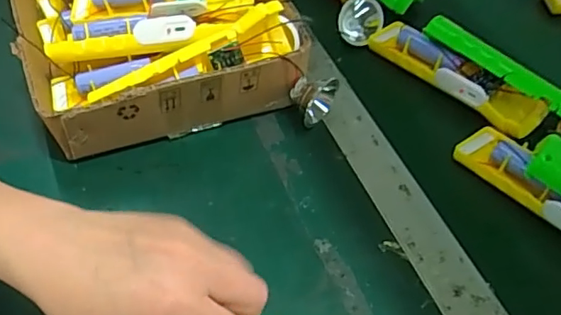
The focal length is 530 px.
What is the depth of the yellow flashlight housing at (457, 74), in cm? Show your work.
Edges: (375, 32), (539, 126)
Actual size ≈ 16.8 cm
Size in pixels = sqrt((539 - 375)^2 + (126 - 32)^2) = 189 px
Depth = focal length * actual size / size in pixels = 530 * 16.8 / 189 = 47.1 cm
